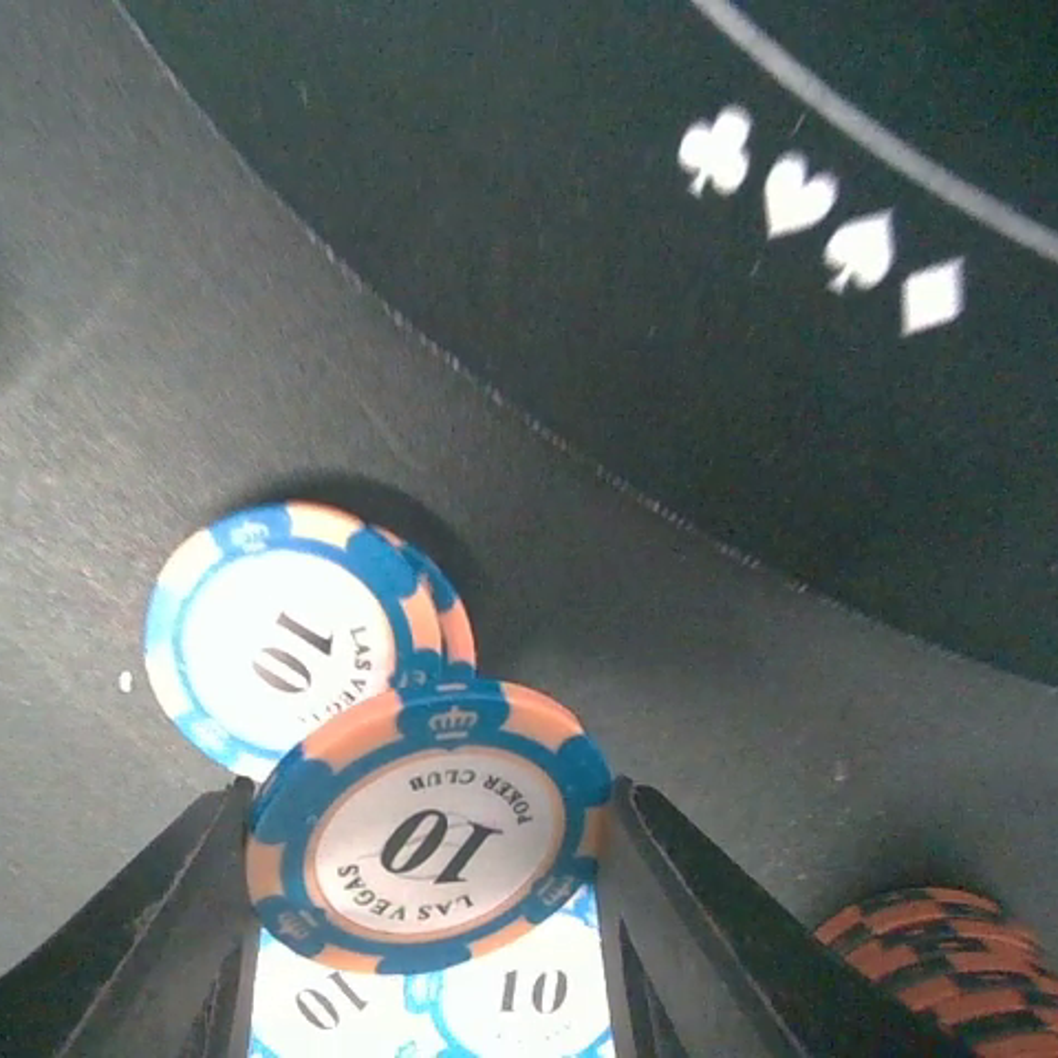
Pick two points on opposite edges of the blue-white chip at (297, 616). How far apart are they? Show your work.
Real size ≈ 3.9 cm
Opposite edges: (157, 697), (400, 558)
Apparent size = √((400 − 157)² + (697 − 558)²) = 280 px
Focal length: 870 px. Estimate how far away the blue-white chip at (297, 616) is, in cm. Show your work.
Depth = focal length × real size ÷ apparent size = 870 × 3.9 ÷ 280 = 12.1 cm
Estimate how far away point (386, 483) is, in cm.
11.9
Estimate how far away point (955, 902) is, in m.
0.127
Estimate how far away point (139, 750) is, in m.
0.132
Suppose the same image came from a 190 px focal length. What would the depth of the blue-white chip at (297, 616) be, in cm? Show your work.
Depth = focal length × real size ÷ apparent size = 190 × 3.9 ÷ 280 = 2.6 cm
